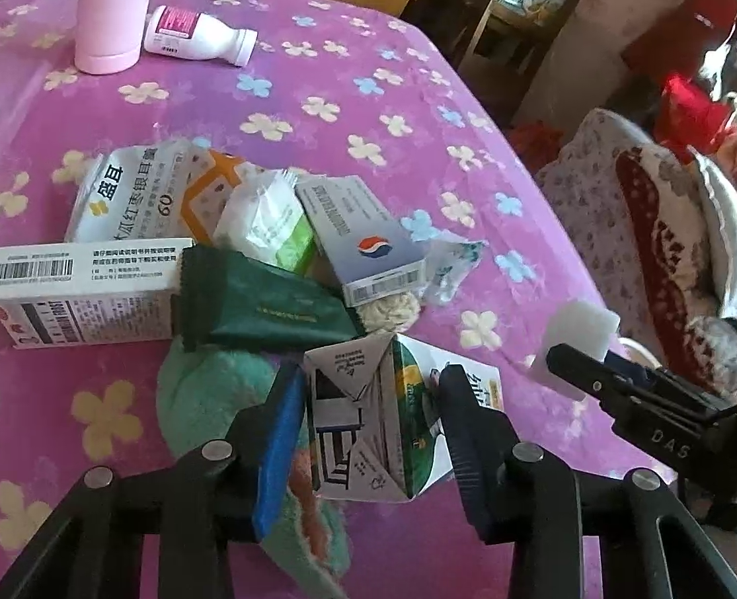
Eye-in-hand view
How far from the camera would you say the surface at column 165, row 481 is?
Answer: It's about 73 mm away.
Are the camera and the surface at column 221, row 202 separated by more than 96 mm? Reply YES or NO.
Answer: YES.
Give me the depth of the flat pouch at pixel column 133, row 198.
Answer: That's 206 mm.
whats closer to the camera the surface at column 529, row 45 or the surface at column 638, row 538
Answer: The surface at column 638, row 538 is closer to the camera.
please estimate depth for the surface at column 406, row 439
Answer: It's 107 mm away.
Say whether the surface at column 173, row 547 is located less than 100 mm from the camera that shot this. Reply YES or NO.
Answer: YES.
